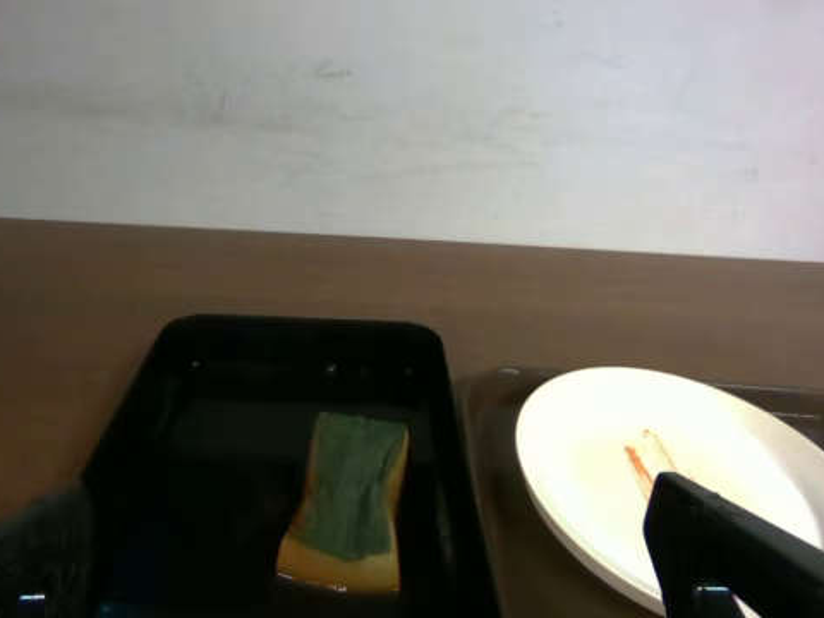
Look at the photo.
TCP approach distance the brown tray at (548, 586): 0.11 meters
TCP approach offset of the black tray at (158, 548): 0.12 meters
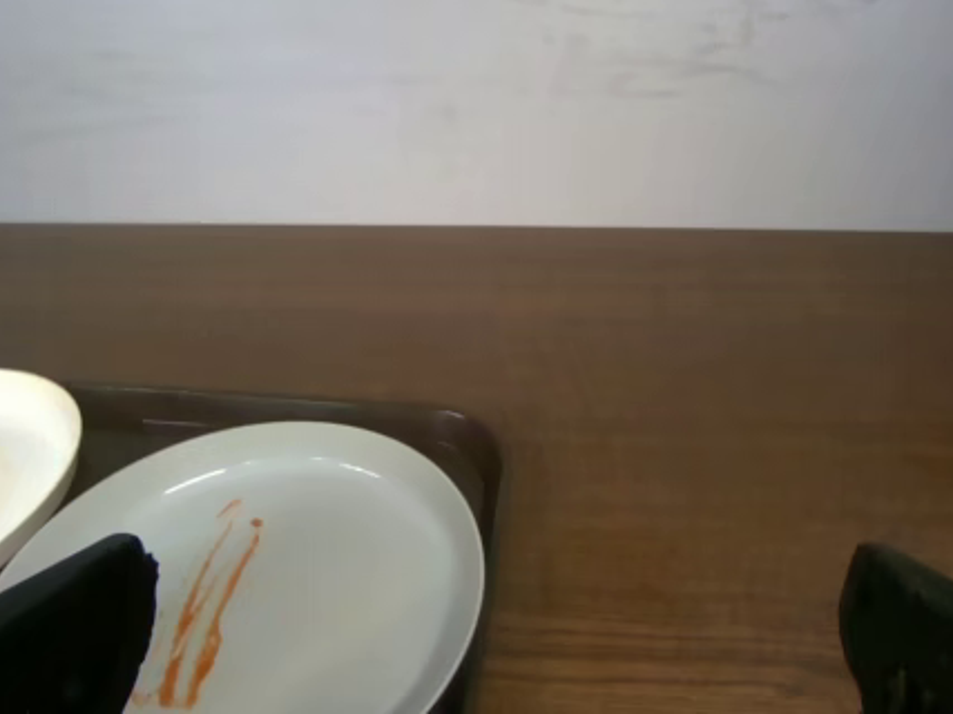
TCP approach distance the streaked plate at (304, 525): 0.18 meters
TCP approach offset of the brown tray at (139, 420): 0.26 meters
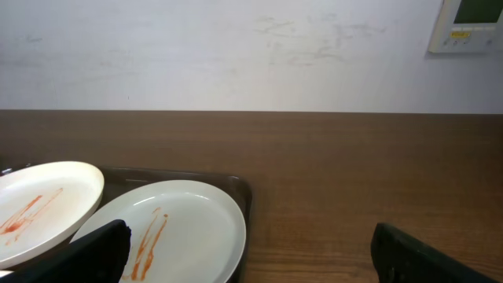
TCP approach distance the streaked plate at (182, 216): 0.18 meters
TCP approach offset of the brown tray at (124, 179): 0.26 meters
